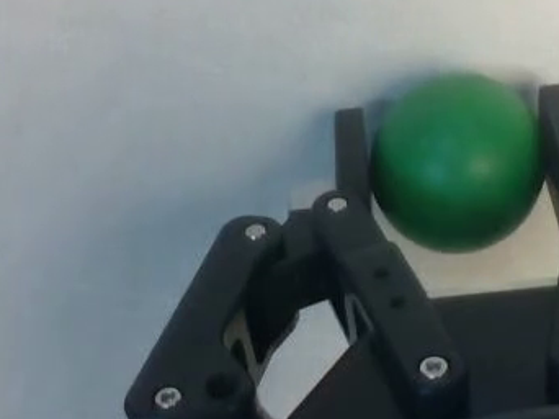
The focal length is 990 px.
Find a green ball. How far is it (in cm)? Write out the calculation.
Position in the image: (453, 161)
Edges: (458, 72), (458, 251)
Span in the image = 251 − 72 = 179 px
Actual span ≈ 4.4 cm
Depth = focal length × actual span ÷ span in the image = 990 × 4.4 ÷ 179 = 24.3 cm
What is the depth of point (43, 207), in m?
0.28
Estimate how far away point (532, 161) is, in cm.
23.6
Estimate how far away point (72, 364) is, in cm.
31.0
